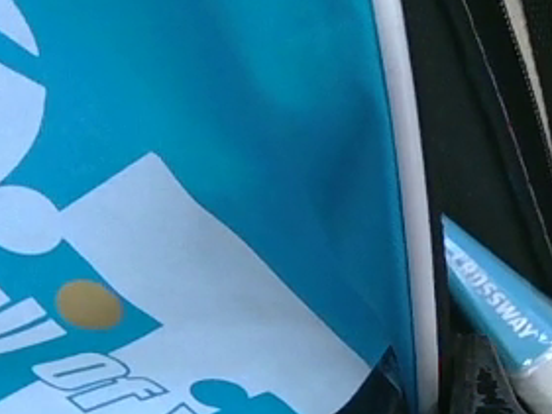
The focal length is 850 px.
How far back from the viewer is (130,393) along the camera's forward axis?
226mm

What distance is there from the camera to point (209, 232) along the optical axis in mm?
211

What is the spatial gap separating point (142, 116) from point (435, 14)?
7.3cm

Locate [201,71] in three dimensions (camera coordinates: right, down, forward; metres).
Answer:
(-0.015, -0.030, 0.195)

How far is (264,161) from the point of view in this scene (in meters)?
0.201

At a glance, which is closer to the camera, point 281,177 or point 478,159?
point 281,177

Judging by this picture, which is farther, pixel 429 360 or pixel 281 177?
pixel 281 177

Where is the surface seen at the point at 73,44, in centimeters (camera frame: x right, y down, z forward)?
(-4.1, -3.5, 19.7)

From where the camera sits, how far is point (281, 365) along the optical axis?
222mm

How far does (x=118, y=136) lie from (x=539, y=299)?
0.108 metres

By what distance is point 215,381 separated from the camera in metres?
0.225

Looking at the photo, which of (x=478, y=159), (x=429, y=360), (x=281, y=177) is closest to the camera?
(x=429, y=360)

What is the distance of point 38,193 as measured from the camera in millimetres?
208

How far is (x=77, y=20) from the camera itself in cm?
19.5

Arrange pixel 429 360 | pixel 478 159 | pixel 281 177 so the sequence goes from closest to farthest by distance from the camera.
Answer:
pixel 429 360 → pixel 281 177 → pixel 478 159

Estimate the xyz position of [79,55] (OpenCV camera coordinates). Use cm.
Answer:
(-4.0, -3.3, 19.8)

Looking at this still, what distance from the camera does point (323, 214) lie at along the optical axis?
20.2cm

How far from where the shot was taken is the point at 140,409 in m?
0.228

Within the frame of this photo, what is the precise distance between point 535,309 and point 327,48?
0.084m

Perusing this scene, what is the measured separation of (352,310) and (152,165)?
58 mm

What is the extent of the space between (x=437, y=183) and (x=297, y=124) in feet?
0.160
